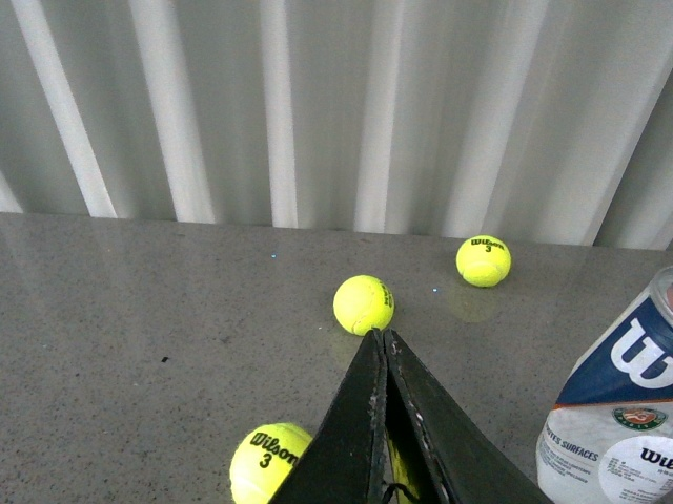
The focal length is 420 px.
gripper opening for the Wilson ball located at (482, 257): 2.6 inches
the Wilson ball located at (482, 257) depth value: 21.0 inches
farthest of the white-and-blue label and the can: the can
